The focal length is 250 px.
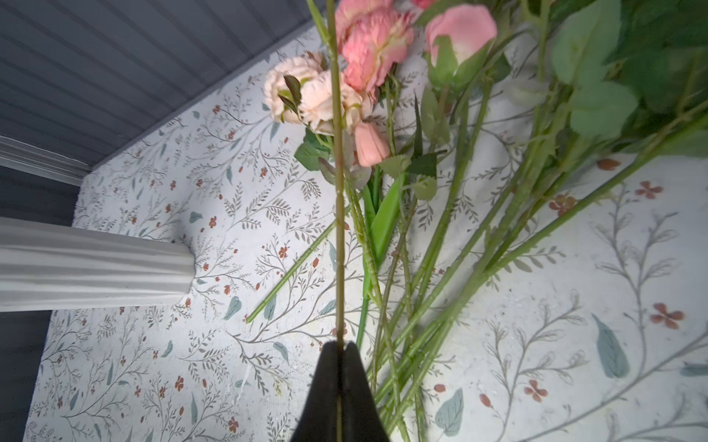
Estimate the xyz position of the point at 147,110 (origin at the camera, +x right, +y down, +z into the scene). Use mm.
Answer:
(-415, -210, 530)

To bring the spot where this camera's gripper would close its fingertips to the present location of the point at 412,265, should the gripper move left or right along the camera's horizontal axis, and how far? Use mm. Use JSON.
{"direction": "right", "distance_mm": 66}

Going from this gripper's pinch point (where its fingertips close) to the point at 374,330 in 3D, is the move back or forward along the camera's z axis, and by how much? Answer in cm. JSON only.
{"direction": "forward", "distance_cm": 13.2}

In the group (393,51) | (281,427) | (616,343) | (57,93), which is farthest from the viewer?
(57,93)

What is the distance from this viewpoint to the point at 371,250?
0.224 meters

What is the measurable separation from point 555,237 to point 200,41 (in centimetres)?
53.8

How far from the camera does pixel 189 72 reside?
0.461 m

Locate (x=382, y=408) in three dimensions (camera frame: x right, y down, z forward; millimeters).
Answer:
(34, 146, 200)

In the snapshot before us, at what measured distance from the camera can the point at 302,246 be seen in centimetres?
28.4

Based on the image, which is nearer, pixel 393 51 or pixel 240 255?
pixel 393 51

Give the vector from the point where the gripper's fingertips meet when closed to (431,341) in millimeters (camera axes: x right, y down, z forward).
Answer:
(71, 40, 96)

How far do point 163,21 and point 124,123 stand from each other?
293 mm

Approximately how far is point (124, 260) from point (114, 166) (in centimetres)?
41.6

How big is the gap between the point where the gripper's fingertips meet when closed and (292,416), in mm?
206

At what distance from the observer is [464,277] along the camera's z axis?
20.4cm

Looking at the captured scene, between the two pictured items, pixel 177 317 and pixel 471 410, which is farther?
pixel 177 317

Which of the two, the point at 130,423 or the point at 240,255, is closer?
the point at 240,255

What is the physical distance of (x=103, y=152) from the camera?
0.634 metres

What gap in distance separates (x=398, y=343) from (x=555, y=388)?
0.340 ft

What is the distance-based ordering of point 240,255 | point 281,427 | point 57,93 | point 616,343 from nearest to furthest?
point 616,343
point 281,427
point 240,255
point 57,93

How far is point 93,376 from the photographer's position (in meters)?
0.412

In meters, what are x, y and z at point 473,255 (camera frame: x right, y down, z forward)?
(0.109, 0.031, 0.204)

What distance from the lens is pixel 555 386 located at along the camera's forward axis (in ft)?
0.543

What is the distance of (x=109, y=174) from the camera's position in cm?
56.7

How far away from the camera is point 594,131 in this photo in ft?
0.518

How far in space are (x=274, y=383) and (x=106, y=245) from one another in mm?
234

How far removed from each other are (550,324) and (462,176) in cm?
11.9
